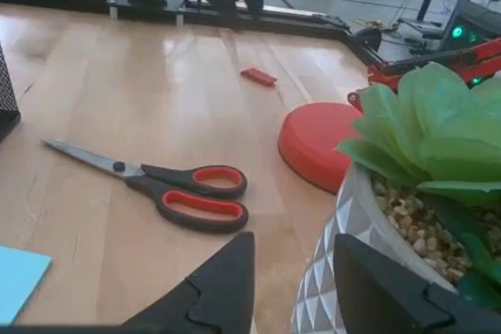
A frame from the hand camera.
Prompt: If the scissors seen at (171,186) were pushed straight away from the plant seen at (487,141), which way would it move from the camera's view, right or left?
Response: Left

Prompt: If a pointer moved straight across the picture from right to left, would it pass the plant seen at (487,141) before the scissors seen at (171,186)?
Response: Yes

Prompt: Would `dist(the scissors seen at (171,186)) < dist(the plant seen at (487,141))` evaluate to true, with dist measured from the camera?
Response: No

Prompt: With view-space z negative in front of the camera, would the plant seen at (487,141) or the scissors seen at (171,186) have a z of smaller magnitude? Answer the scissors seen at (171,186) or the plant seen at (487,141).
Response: The plant

